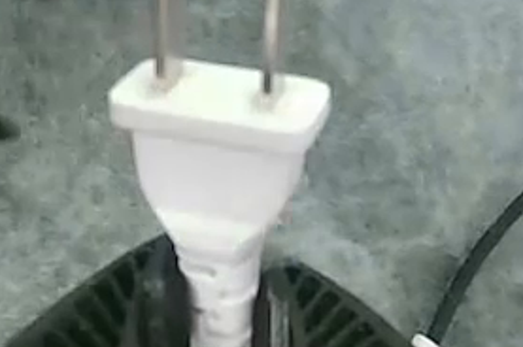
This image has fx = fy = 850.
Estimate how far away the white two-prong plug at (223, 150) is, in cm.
10.1
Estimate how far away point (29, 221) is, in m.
0.245
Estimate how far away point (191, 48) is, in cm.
25.6
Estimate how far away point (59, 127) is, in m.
0.247
